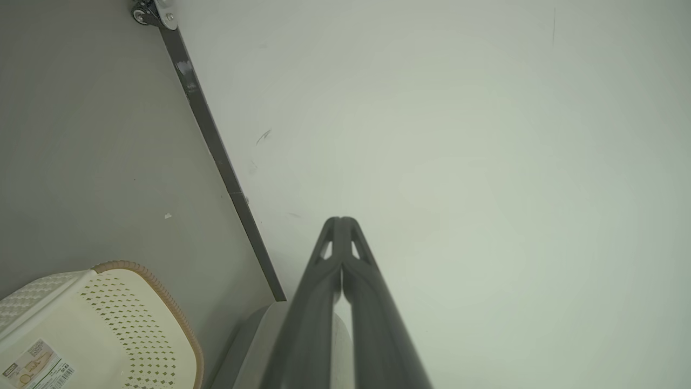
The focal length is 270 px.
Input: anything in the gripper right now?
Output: No, looks empty
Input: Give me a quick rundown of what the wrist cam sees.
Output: Most of the right side is a plain pale surface with a few scuff marks, bordered by a dark strip running diagonally to a caster-like fitting at the top left. A cream perforated basket with a tan rim and a label sits at the lower left against a grey surface. The gripper fingers come up from the bottom center.
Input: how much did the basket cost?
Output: Can't tell the price from this photo.
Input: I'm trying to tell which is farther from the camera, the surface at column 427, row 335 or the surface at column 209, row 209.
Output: surface at column 427, row 335
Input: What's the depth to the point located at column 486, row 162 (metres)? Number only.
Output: 0.684
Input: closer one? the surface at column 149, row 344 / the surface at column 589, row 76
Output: surface at column 149, row 344
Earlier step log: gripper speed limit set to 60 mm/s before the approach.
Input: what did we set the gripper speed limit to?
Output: 60 mm/s
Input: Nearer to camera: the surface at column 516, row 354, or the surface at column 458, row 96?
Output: surface at column 458, row 96
